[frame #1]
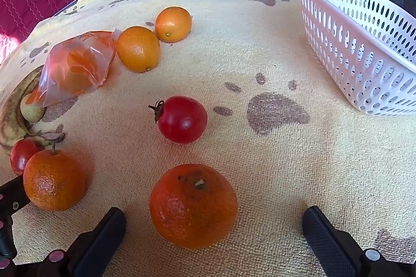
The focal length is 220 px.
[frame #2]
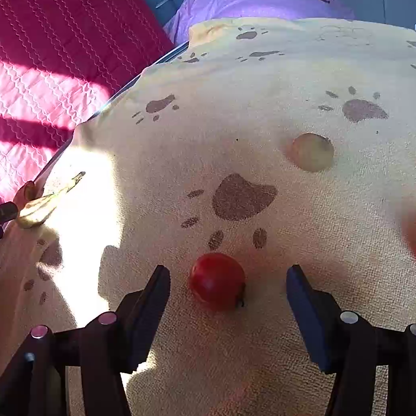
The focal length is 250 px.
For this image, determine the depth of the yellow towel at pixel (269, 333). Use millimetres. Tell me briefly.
110 mm, roughly.
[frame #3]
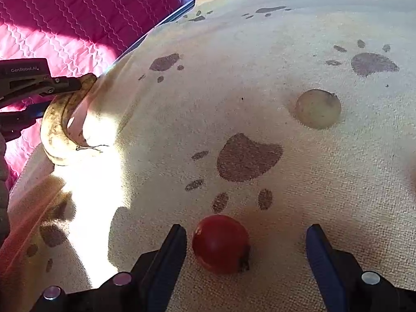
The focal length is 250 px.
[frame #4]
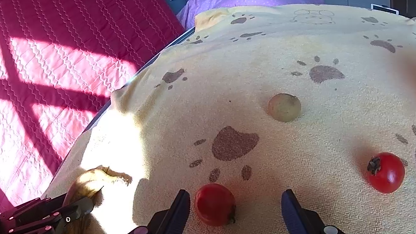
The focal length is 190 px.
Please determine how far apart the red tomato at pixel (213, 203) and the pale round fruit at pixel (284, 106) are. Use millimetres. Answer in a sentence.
I'd say 100 mm.
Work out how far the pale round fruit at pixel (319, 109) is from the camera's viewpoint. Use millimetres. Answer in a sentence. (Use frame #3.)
Its depth is about 151 mm.
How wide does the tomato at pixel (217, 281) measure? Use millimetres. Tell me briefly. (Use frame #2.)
About 29 mm, judging by the image.
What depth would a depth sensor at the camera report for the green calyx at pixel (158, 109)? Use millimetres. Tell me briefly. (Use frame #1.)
126 mm.
